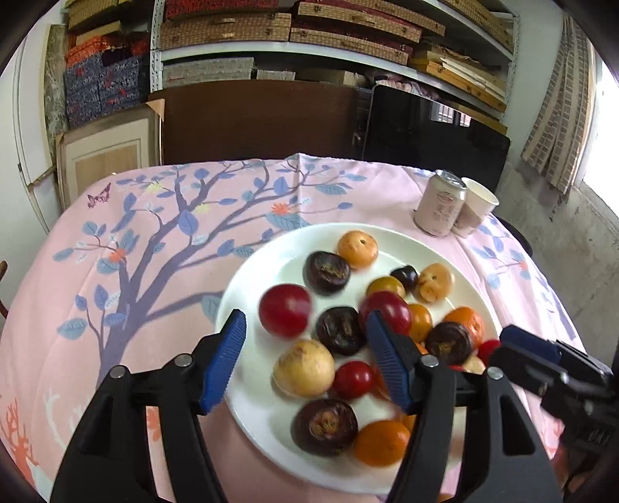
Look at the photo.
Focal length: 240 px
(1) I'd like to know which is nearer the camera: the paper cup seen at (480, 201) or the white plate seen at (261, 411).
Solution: the white plate
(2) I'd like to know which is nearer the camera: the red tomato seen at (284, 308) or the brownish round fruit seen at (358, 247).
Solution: the red tomato
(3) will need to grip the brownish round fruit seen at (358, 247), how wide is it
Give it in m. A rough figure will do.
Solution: roughly 0.04 m
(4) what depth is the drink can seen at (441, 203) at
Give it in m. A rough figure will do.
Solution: roughly 0.30 m
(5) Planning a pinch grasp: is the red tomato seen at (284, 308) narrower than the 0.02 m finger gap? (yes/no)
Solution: no
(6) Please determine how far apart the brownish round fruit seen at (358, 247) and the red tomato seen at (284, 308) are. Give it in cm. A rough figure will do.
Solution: roughly 11 cm
